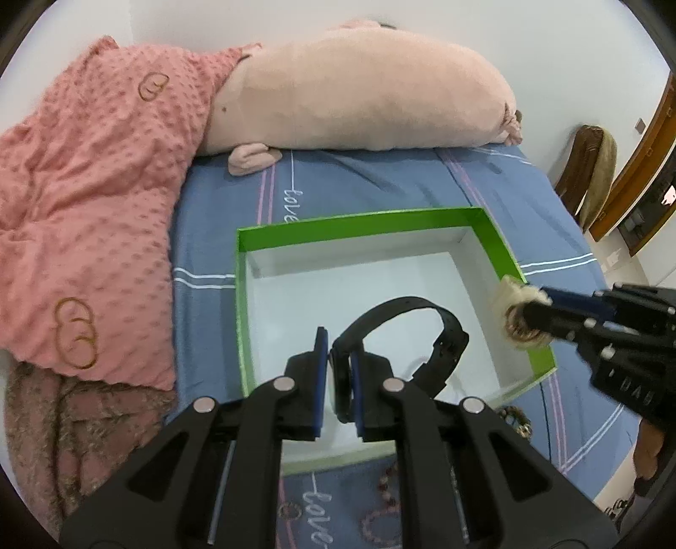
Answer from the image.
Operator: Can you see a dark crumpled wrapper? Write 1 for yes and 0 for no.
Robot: 0
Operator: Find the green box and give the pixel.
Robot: <363, 222>
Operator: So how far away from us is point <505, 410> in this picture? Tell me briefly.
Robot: 21.5 centimetres, roughly.
